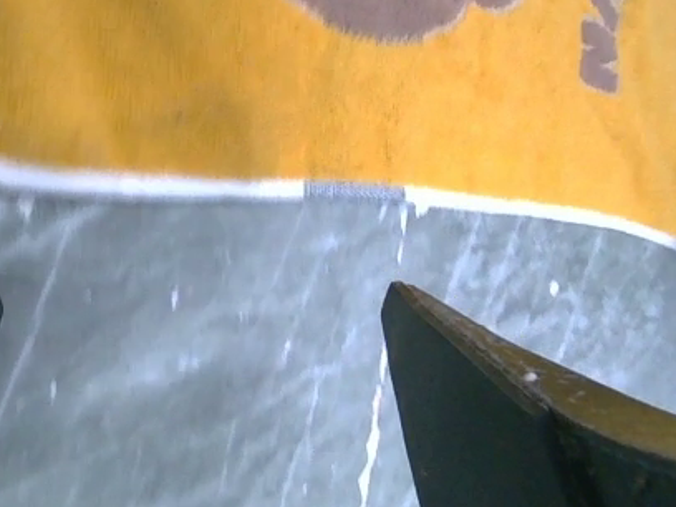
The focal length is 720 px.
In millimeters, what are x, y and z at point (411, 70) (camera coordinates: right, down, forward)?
(23, -60, 238)

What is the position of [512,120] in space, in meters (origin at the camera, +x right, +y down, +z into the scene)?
(0.066, -0.052, 0.289)

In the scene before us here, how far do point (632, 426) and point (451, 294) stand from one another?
19.5 centimetres

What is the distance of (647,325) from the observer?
433 millimetres

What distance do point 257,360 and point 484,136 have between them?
126 mm

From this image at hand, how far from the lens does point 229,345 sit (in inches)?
7.86

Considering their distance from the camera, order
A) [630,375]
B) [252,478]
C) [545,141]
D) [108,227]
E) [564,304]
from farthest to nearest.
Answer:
[630,375] > [564,304] > [545,141] > [252,478] > [108,227]

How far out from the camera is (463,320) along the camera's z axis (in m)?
0.123

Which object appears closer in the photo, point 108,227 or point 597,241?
point 108,227

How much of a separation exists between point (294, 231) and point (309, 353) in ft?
0.132

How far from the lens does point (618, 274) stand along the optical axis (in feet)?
1.284

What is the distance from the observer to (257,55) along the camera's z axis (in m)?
0.188

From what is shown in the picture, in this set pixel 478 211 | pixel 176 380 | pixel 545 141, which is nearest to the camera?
pixel 176 380

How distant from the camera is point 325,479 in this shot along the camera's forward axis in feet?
0.796

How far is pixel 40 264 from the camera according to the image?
0.152m

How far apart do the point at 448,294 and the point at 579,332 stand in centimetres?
11.8

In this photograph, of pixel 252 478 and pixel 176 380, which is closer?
pixel 176 380

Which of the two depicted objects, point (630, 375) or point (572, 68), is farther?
point (630, 375)

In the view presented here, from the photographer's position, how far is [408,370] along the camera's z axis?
135 mm

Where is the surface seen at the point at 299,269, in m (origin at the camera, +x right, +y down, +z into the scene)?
(-0.012, 0.005, 0.215)

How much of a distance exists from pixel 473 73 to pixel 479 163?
0.111 ft

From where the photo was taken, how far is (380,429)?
0.853ft

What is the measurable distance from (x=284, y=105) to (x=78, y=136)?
6.4 cm
